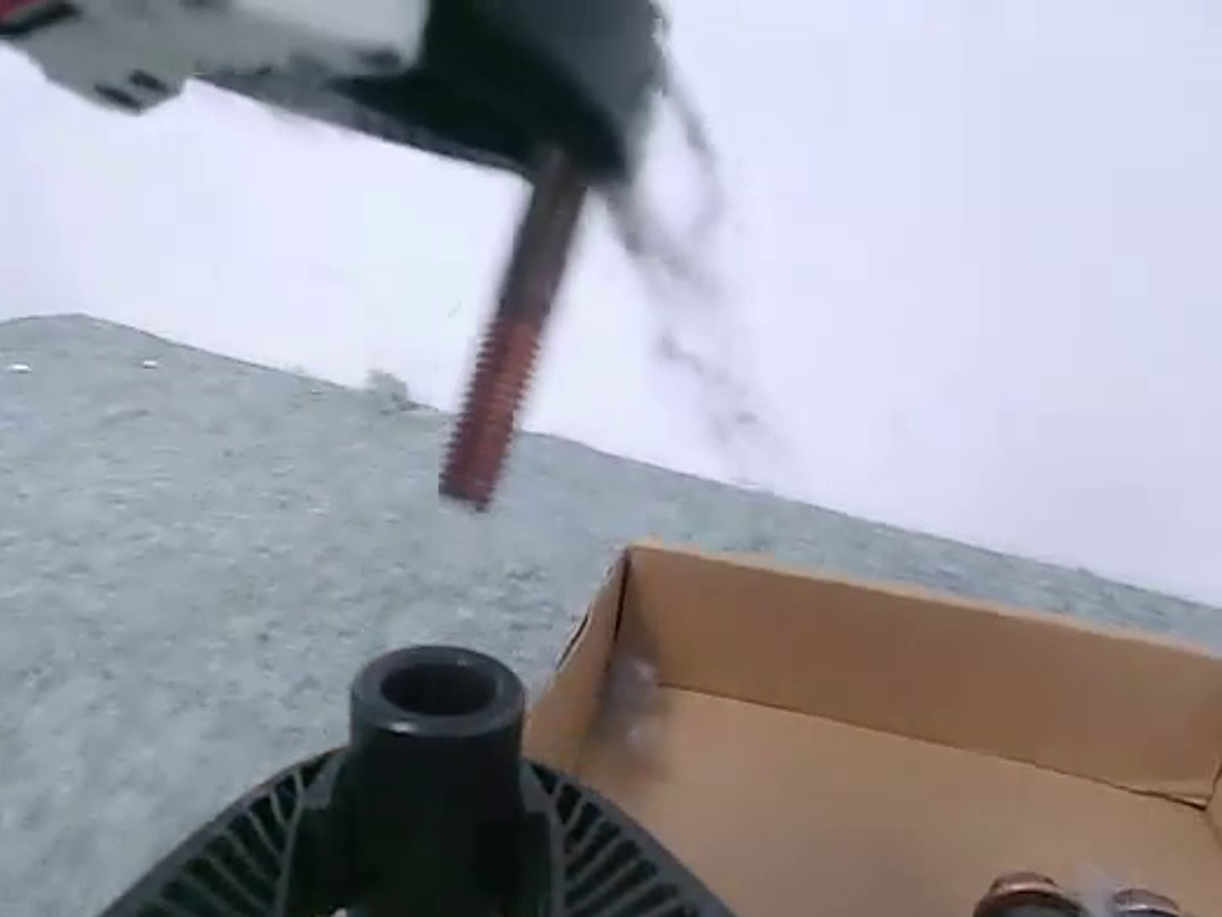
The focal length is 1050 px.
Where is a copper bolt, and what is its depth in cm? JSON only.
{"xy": [479, 449], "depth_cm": 15.0}
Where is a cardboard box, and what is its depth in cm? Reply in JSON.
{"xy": [857, 752], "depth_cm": 27.0}
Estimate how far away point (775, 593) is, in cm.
26.7
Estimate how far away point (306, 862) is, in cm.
10.5
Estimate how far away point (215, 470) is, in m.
0.427
